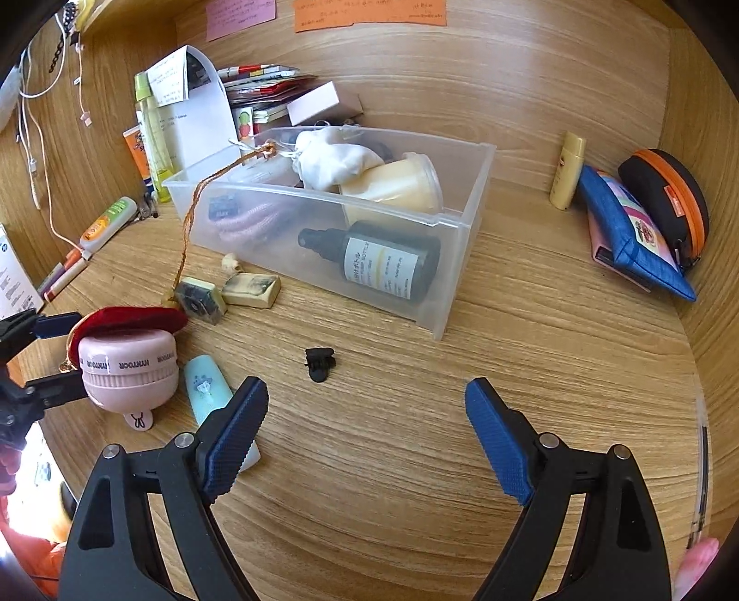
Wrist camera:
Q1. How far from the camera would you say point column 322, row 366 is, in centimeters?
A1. about 14.8 centimeters

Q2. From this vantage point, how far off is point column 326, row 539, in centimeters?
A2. about 9.1 centimeters

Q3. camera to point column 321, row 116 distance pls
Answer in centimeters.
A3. about 28.9 centimeters

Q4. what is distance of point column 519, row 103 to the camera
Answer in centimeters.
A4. about 24.9 centimeters

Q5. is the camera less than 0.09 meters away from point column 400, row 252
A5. no

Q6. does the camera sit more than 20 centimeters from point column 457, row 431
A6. no

